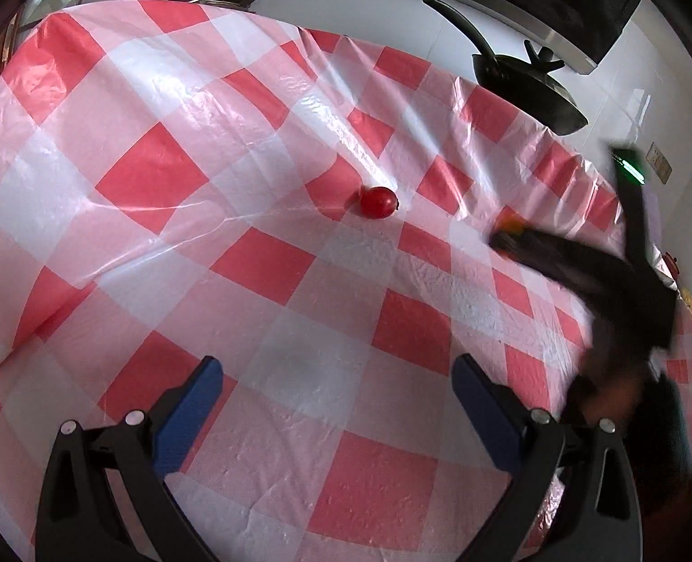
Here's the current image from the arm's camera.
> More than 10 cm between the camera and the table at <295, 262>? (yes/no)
Yes.
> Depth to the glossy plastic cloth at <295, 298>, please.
~17.4 cm.
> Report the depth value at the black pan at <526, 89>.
~35.7 cm.
